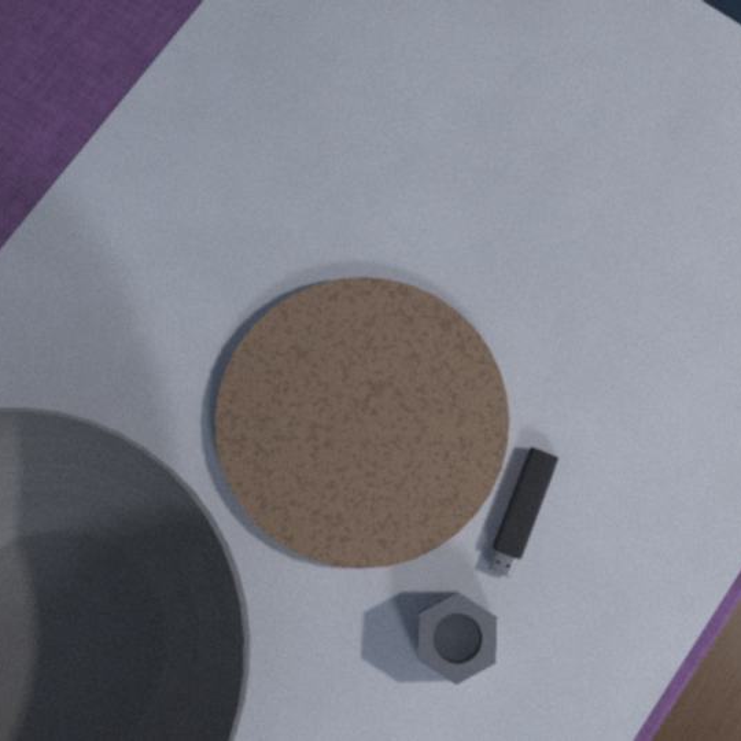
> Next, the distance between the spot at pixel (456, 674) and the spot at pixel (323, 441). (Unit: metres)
0.09 m.
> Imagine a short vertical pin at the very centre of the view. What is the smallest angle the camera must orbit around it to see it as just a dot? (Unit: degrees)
11°.
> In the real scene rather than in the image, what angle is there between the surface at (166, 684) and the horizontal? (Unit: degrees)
34°.
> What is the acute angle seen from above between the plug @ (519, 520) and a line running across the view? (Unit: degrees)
68°.
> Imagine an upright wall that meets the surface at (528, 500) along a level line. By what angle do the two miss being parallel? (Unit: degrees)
90°.
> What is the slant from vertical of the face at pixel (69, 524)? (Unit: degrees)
56°.
